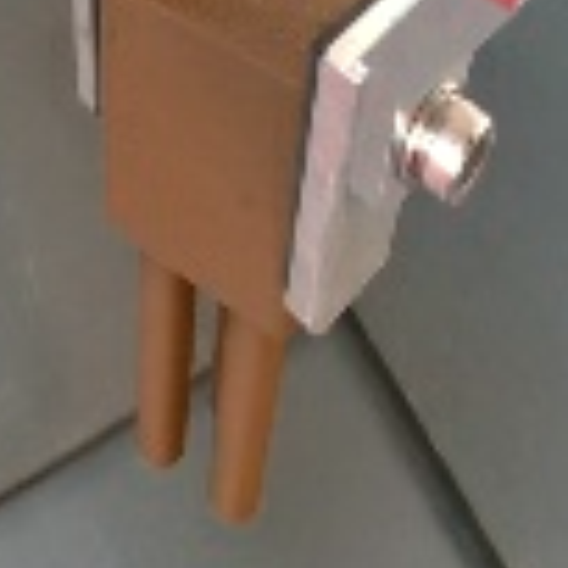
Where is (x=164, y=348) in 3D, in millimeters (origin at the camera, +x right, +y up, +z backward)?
(-26, -10, -185)

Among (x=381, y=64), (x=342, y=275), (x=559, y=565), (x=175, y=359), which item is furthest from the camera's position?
(x=559, y=565)

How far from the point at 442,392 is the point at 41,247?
0.135m

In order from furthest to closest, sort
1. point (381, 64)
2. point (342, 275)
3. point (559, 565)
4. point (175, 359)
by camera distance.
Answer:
1. point (559, 565)
2. point (175, 359)
3. point (342, 275)
4. point (381, 64)

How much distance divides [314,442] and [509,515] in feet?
0.213

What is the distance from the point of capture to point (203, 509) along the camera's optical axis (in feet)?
0.937

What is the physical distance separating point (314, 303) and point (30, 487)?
7.10 inches

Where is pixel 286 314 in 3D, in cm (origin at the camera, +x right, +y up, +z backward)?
(0.0, -0.4, -14.2)

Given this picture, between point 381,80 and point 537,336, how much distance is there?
186 mm

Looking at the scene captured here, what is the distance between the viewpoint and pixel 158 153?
143 millimetres

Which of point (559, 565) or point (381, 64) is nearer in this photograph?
point (381, 64)

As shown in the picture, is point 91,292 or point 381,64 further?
point 91,292

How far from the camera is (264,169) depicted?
0.132 m

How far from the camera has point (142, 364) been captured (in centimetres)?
19.0

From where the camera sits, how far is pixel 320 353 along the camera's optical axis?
0.321 metres

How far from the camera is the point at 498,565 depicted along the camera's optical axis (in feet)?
0.953

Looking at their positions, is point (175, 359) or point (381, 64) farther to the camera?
point (175, 359)

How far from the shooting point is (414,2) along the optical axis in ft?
0.366

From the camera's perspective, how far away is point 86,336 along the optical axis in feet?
0.910

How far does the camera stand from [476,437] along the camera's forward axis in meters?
0.288

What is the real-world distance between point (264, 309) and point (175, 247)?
1.8cm

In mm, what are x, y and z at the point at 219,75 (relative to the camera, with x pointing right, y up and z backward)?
(-10, 23, -131)
